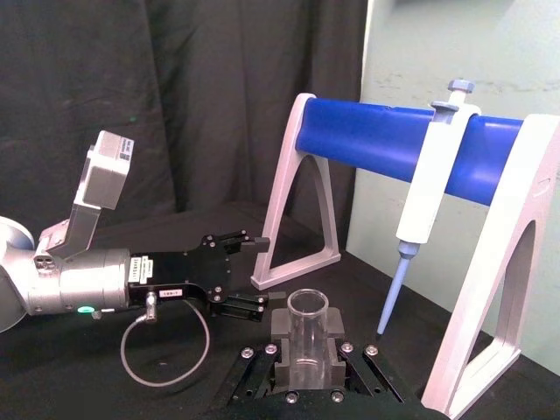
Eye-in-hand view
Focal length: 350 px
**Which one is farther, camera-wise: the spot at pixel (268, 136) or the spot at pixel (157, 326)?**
the spot at pixel (268, 136)

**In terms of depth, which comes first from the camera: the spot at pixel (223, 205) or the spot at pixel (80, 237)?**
the spot at pixel (80, 237)

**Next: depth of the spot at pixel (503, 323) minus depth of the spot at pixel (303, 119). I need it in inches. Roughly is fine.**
-3 inches

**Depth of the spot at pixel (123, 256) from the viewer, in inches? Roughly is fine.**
13 inches

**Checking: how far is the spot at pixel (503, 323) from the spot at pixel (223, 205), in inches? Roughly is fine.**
24 inches

